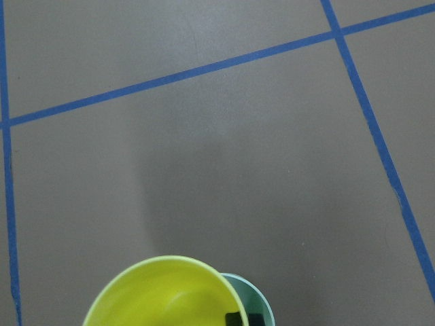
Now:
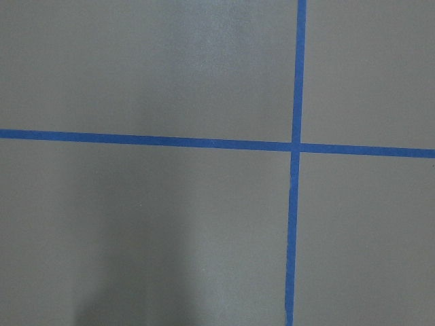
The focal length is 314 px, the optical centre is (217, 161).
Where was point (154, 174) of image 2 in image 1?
[211, 98]
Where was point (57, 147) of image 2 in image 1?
[117, 103]
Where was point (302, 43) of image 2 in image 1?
out of view
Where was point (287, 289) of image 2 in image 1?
[385, 166]
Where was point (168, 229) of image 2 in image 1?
[240, 144]
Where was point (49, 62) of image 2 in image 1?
[95, 38]
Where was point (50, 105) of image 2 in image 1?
[103, 71]
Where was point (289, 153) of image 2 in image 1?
[333, 39]
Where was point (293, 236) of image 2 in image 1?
[369, 111]
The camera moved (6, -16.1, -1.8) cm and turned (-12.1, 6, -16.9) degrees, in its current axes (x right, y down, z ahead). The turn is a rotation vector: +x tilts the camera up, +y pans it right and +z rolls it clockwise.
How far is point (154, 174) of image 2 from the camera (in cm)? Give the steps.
Match in image 1: (211, 98)
Lens distortion: small
Without the rotation = (211, 98) rotated by (12.1, -6, 16.9) degrees = (207, 21)
Shift in y = 21 - 174 = -153 px
Pixels from centre = 21 - 161 = -140 px
Depth = (focal length * move down - pixels from centre * move ahead) / shift = (314 * (-16.1) - (-140) * (-1.8)) / (-153) = (-5055.4 - 252) / (-153) = -5307.4 / (-153) = 34.7 cm
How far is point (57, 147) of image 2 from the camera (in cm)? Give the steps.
Match in image 1: (117, 103)
Lens distortion: small
Without the rotation = (117, 103) rotated by (12.1, -6, 16.9) degrees = (105, -8)
Shift in y = -8 - 147 = -155 px
Pixels from centre = -8 - 161 = -169 px
Depth = (focal length * move down - pixels from centre * move ahead) / shift = (314 * (-16.1) - (-169) * (-1.8)) / (-155) = (-5055.4 - 304.2) / (-155) = -5359.6 / (-155) = 34.6 cm
